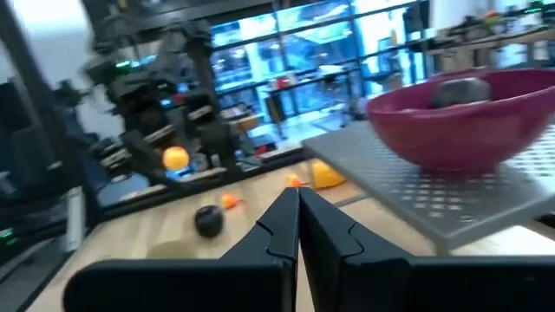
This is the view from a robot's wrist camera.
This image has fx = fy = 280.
Q: If I flick the orange ball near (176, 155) sideways toward whichever left-or-right border of the image is closest, does it go right or left?
(A) left
(B) right
A: (A) left
Q: In a Cartesian frame with y pointing up over the image, would subtracting the y of the orange ball from the y of the dark round fruit near (209, 215) give a negative or positive number?
(A) negative
(B) positive
A: (A) negative
Q: Which side edge of the image, right or left, would the orange ball reach first if pushed sideways along the shortest route out?
(A) left
(B) right
A: (A) left
